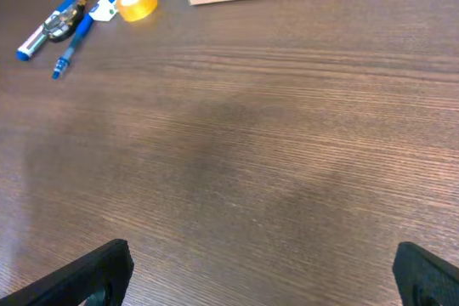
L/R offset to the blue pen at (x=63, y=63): left by 10.8 inches
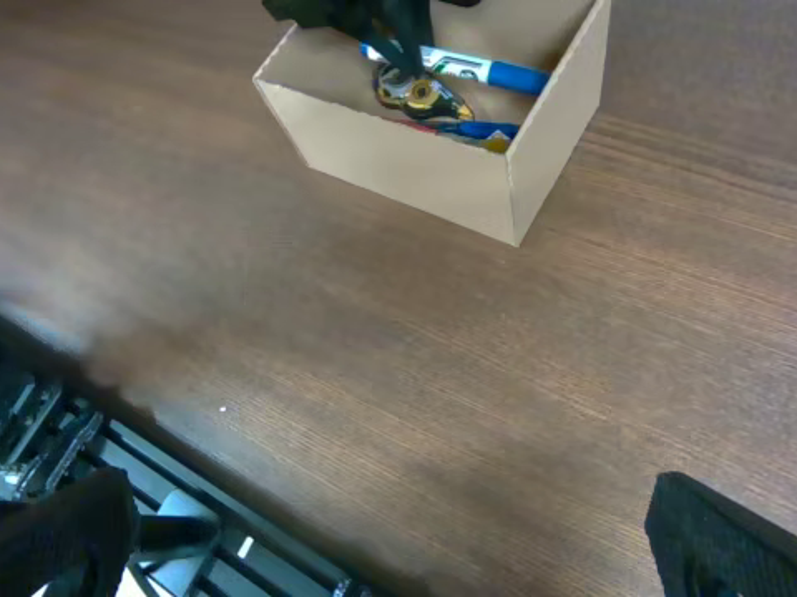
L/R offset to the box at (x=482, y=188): right by 2.0 inches
